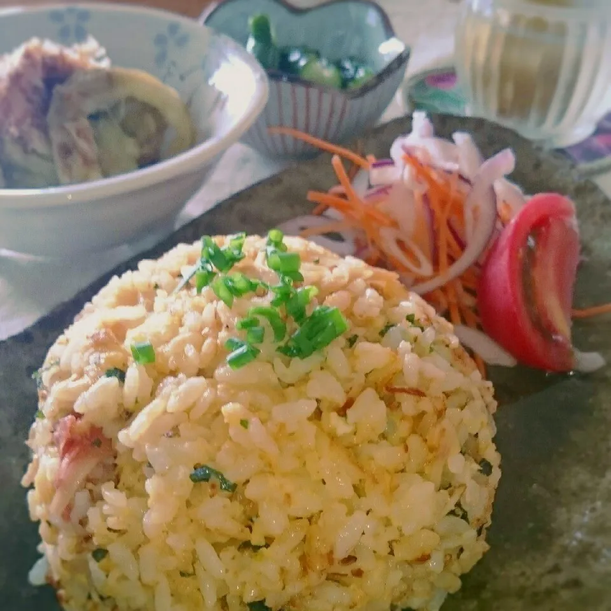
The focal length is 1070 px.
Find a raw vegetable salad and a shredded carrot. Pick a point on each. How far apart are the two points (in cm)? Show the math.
Raw vegetable salad: pixel (303, 60), depth ≈ 38.9 cm
Shredded carrot: pixel (322, 144), depth ≈ 35.7 cm
Offset across the image ≈ 3.6 cm
Depth offset = 38.9 − 35.7 = 3.2 cm
Straight-line distance = √(offset across the image² + depth offset²) = √(3.6² + 3.2²) = 4.8 cm
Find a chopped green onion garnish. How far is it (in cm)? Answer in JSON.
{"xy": [316, 332], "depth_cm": 25.6}
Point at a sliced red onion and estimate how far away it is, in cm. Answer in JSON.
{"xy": [483, 220], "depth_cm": 33.0}
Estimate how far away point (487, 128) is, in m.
0.37
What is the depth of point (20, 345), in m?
0.30
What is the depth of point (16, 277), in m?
0.34
